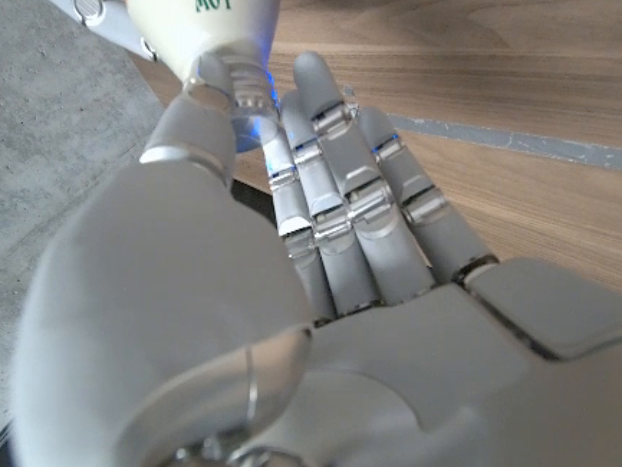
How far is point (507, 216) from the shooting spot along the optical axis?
34.8 cm

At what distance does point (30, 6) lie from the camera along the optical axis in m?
0.65

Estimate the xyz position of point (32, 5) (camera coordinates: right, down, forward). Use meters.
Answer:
(-0.545, -0.411, 0.650)

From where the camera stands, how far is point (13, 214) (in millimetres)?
695

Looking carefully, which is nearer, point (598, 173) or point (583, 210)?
point (598, 173)

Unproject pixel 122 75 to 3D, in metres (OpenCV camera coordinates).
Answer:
(-0.447, -0.346, 0.781)

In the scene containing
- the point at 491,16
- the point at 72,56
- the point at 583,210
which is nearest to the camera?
the point at 491,16

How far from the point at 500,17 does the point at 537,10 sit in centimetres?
2.3

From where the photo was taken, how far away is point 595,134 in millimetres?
240

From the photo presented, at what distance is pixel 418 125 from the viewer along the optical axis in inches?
13.49

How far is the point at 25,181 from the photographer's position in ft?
2.28

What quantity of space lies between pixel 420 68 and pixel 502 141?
0.325 ft

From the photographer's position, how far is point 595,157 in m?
0.25

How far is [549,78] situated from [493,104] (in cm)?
4.6

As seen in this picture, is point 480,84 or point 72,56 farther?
point 72,56

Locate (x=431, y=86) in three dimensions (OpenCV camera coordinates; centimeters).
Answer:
(11.6, -12.9, 30.3)

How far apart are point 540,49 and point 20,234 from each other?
3.060ft

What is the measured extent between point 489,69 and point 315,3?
180 millimetres

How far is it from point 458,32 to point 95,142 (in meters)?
0.81

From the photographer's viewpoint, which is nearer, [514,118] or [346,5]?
[514,118]

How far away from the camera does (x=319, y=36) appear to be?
13.74 inches

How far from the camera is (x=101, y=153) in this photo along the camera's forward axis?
30.78 inches

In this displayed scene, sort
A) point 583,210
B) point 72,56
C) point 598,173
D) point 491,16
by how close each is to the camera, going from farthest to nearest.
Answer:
point 72,56 > point 583,210 > point 598,173 > point 491,16
